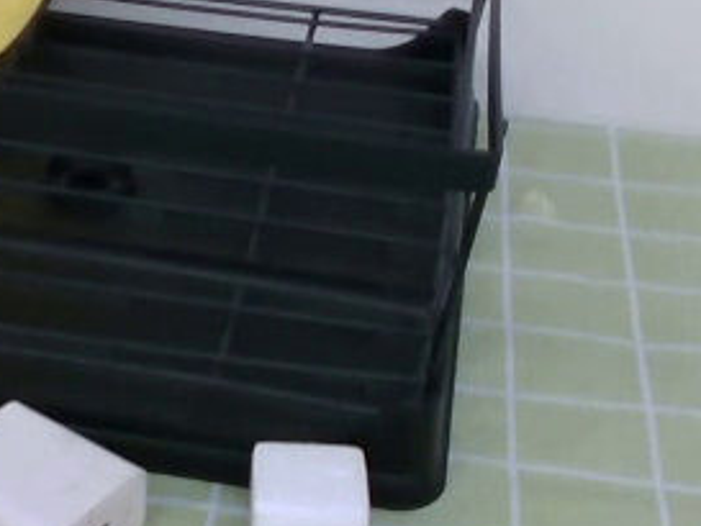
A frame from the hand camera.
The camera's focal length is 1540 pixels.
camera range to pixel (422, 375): 53.9 cm.
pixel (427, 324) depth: 55.3 cm.
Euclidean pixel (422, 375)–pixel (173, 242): 12.0 cm.
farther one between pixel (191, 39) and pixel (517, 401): Pixel (191, 39).
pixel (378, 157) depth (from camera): 44.8 cm.
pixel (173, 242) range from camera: 59.7 cm.
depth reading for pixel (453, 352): 56.5 cm.
